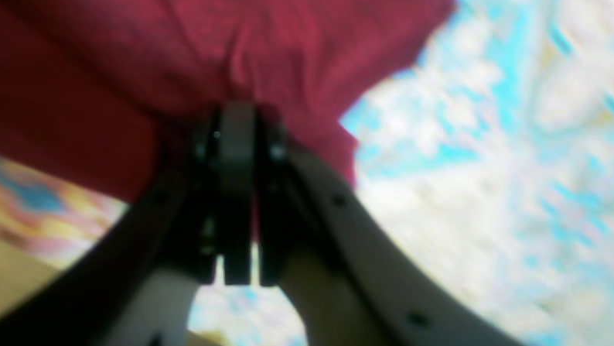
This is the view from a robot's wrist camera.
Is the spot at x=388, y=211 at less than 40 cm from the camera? Yes
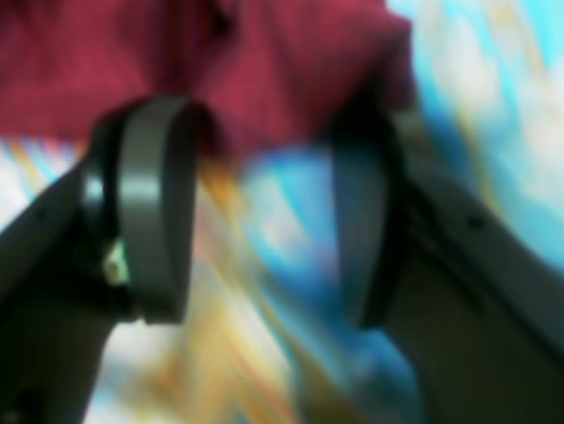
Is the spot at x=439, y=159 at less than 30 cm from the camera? Yes
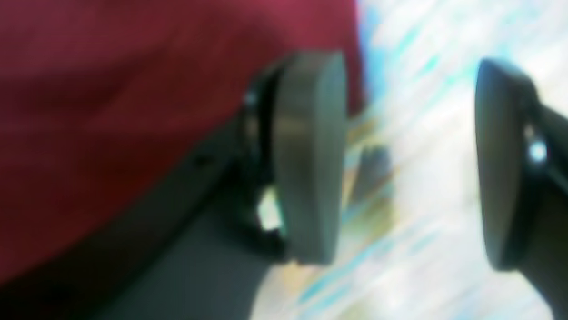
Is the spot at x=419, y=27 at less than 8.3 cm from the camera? No
